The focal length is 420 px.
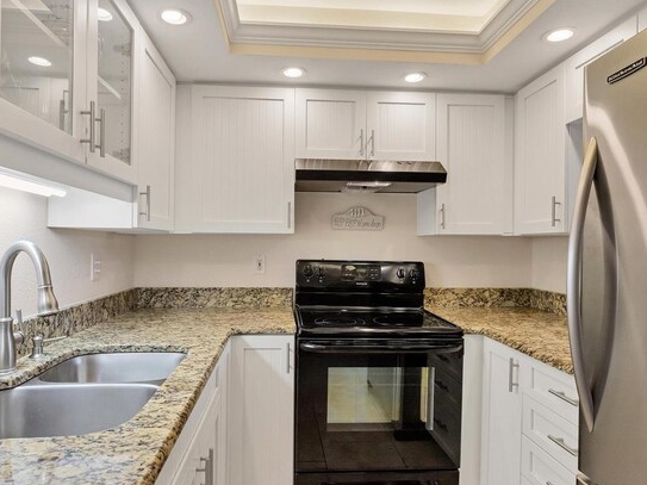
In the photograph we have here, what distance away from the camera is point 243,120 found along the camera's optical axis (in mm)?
2261

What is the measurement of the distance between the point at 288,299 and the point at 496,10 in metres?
1.79

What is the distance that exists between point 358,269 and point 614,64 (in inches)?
63.3

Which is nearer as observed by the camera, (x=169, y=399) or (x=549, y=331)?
(x=169, y=399)

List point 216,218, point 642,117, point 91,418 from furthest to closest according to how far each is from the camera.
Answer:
point 216,218 > point 91,418 > point 642,117

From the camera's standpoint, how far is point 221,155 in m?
2.26

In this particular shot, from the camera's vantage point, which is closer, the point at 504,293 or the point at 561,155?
the point at 561,155

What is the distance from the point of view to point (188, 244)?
253 cm

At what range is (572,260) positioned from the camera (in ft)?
3.65

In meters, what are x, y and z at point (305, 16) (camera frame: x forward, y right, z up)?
(2.12, -0.09, 1.13)

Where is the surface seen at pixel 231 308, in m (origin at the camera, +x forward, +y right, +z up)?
(2.50, -0.55, -0.39)

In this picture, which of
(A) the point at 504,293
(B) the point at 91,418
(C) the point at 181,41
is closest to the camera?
(B) the point at 91,418

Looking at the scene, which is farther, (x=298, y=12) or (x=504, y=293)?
(x=504, y=293)

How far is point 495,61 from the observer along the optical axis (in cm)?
202

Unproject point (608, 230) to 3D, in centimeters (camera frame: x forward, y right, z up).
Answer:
(108, 71, 3)

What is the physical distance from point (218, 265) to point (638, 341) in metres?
2.06

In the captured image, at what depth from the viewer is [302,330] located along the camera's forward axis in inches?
74.5

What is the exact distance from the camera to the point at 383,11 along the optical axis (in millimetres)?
2154

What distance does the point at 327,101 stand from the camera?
2304mm

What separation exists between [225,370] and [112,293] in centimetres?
81

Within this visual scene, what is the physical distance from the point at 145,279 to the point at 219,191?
0.74 meters

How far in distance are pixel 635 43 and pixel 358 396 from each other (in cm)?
159

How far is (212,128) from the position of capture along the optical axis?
225 centimetres
